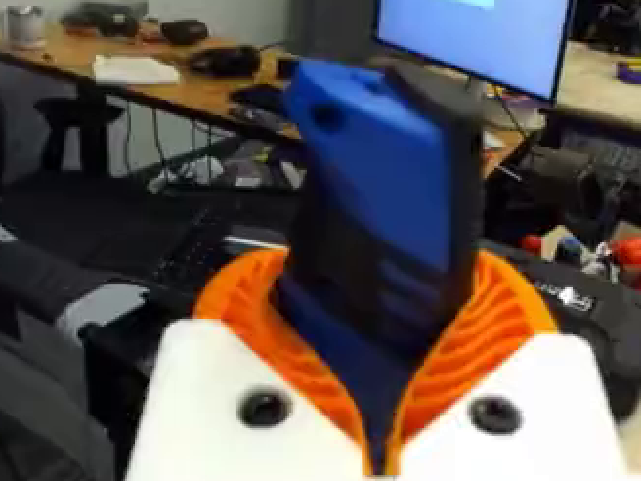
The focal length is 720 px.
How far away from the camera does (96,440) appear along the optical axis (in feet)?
1.440

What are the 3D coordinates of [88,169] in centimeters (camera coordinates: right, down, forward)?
(-74.0, -23.1, 231.9)

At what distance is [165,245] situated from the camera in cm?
92.4

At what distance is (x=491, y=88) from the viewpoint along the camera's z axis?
1.730m

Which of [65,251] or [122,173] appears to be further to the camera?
[122,173]

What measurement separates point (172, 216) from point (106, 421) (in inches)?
23.25

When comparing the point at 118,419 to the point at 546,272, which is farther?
the point at 546,272

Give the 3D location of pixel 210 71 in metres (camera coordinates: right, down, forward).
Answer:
(-0.292, -0.450, 1.890)

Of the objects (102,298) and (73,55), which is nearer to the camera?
(102,298)

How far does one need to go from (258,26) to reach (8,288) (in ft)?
9.909

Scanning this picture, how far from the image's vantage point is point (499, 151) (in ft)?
5.137

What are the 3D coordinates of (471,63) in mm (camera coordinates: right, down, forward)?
(325, -381, 1504)

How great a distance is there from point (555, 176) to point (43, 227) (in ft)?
5.721

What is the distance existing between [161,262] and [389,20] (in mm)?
1066

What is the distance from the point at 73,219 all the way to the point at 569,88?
146.2 cm

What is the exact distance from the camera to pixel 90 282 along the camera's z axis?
1.494ft

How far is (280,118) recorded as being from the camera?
1.631 metres

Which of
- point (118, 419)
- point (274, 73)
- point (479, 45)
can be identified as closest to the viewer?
point (118, 419)

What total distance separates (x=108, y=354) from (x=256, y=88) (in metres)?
1.450

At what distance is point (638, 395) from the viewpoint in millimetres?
669

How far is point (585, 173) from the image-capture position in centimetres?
261.6

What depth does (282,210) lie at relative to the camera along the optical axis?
1.024 metres

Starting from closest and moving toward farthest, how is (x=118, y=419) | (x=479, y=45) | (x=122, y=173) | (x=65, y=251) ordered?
1. (x=118, y=419)
2. (x=479, y=45)
3. (x=65, y=251)
4. (x=122, y=173)
